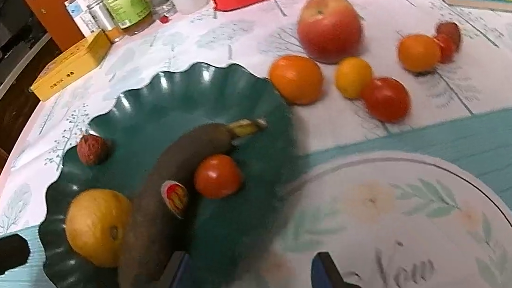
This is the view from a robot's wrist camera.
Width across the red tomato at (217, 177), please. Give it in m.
Around 0.031 m, I'd say.
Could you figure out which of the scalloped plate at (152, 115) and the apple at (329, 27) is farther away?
The scalloped plate, by depth.
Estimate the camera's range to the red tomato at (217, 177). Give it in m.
I'd estimate 0.179 m.
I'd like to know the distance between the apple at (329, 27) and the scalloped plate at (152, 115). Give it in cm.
Around 19.1 cm.
